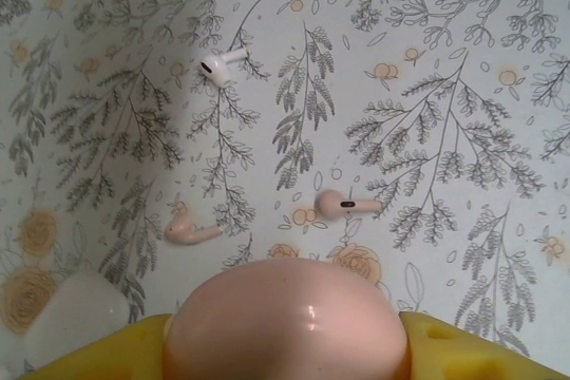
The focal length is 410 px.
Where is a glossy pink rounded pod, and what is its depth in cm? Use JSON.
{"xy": [287, 349], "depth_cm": 6.6}
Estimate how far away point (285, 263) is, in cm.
7.6
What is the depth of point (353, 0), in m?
0.261
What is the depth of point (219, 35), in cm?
27.4
